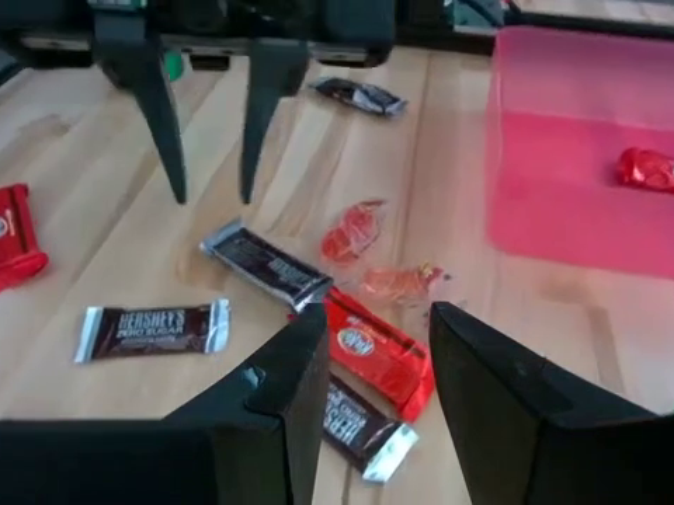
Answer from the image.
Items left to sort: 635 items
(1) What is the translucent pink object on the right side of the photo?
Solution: It is a plastic bin.
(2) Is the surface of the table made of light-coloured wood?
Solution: Yes, the surface of the table is light-coloured wood.
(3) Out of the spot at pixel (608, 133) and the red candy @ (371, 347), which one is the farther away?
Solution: the spot at pixel (608, 133)
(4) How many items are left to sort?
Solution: There are 635 items left to sort.
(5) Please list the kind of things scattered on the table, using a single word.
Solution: Candies
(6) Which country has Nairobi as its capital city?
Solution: Nairobi is the capital city of Kenya.
